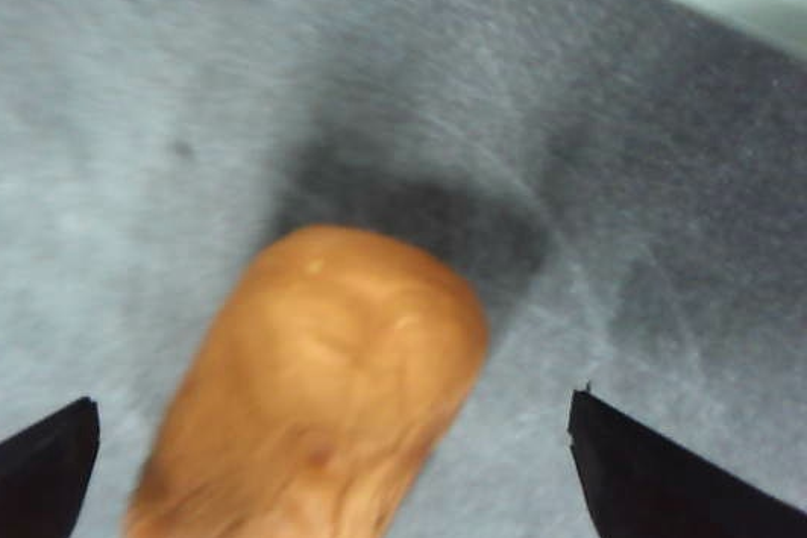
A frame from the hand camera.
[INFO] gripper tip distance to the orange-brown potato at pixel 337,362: 0.02 m.
